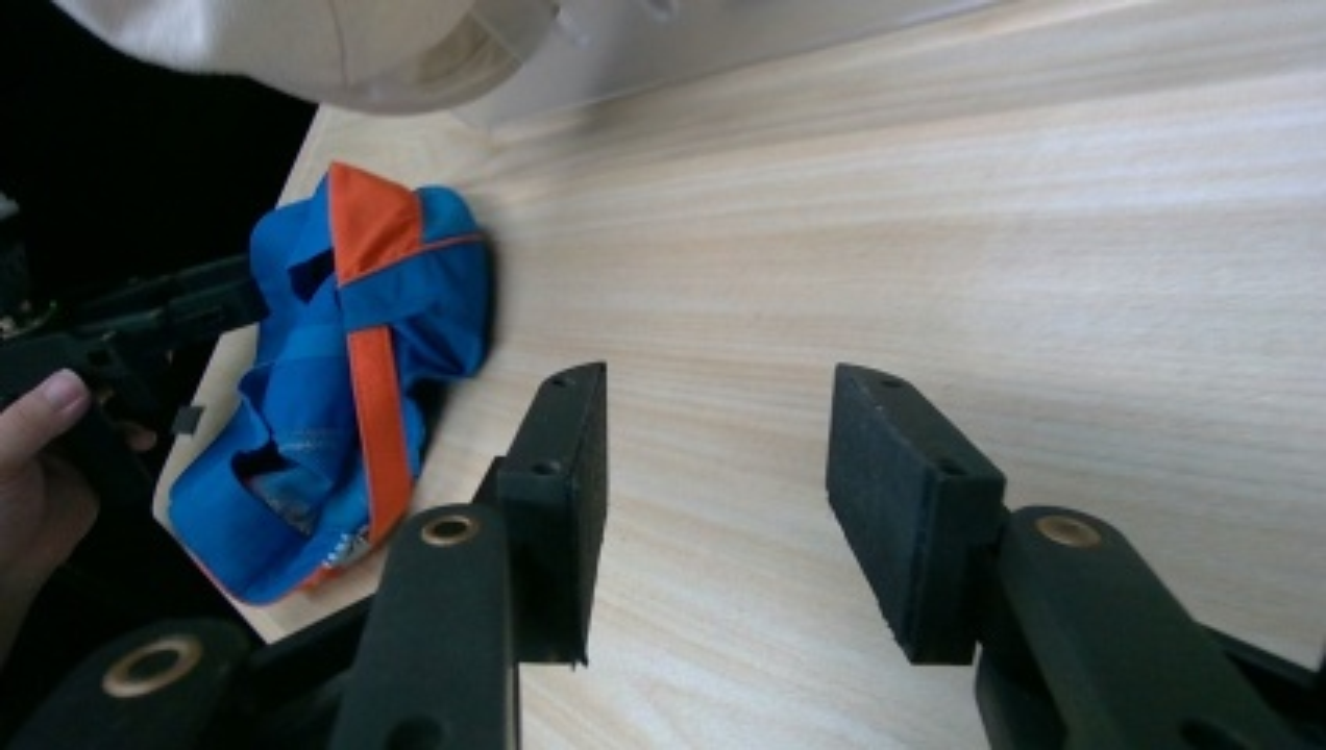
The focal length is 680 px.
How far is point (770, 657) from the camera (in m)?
0.149
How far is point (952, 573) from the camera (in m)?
0.072
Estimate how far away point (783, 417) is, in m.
0.166
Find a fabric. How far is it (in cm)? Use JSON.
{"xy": [370, 257], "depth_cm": 26.0}
